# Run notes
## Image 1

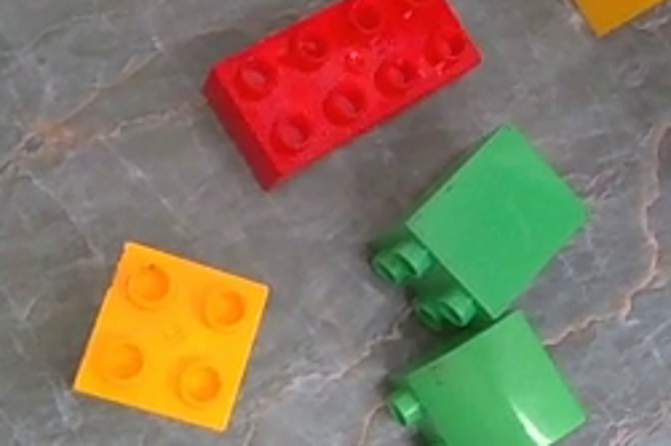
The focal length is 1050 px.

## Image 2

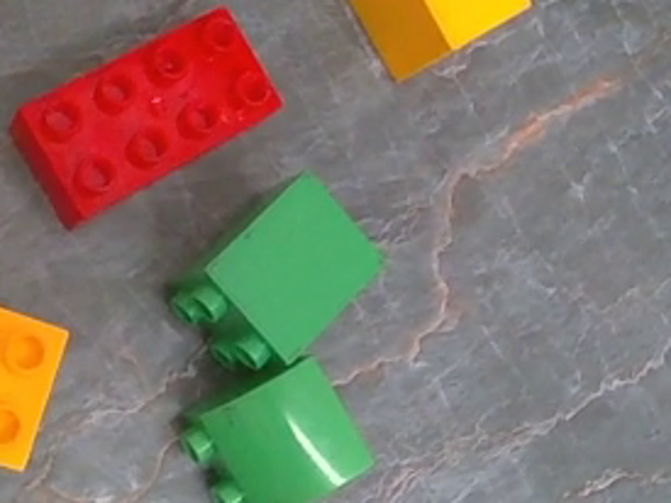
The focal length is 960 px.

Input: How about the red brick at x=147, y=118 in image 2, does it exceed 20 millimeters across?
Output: Yes
